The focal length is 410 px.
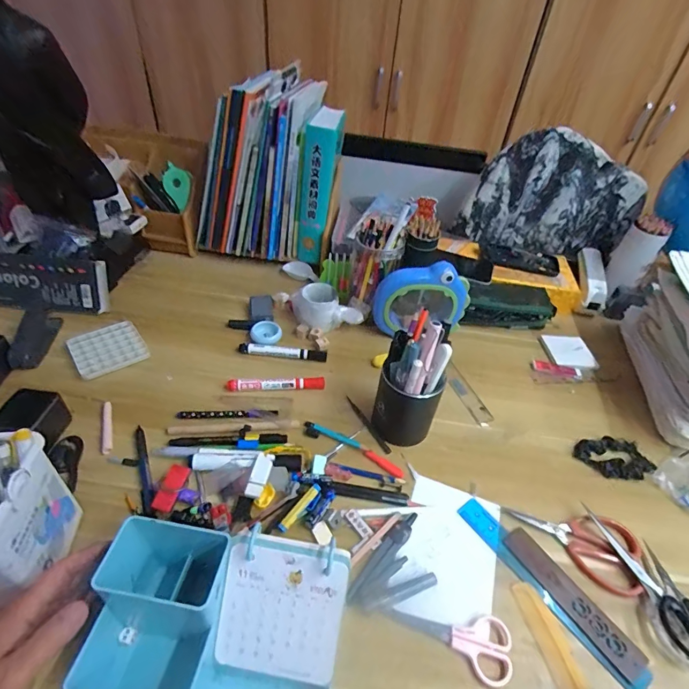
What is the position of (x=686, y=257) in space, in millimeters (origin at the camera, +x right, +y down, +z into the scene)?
(539, -137, 639)

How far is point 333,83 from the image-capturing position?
51.01 inches

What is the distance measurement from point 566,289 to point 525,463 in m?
0.41

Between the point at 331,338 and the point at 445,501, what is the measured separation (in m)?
0.31

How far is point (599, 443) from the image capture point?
1.822 ft

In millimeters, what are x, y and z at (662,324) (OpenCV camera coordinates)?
(519, -33, 662)

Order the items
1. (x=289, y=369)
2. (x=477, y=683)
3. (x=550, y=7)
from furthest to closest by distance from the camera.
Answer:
(x=550, y=7) → (x=289, y=369) → (x=477, y=683)

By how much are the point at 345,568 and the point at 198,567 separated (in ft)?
0.49

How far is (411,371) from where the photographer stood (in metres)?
0.45

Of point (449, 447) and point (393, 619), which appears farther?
point (449, 447)

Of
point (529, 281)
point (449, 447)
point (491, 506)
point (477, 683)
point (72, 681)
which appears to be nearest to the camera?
point (72, 681)

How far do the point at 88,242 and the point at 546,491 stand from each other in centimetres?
79.9

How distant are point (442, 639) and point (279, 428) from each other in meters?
0.29

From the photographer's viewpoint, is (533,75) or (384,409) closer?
(384,409)

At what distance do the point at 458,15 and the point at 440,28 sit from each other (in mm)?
54

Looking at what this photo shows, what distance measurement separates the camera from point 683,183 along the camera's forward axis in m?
0.72

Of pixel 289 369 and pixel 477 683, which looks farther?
pixel 289 369

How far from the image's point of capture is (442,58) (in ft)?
4.03

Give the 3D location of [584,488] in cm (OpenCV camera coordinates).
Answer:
(29.8, 18.0, 50.4)

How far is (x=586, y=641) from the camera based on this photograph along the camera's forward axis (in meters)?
0.38

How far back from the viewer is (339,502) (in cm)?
46.4

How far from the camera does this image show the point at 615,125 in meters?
1.21

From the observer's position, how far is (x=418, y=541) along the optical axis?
43.8 cm
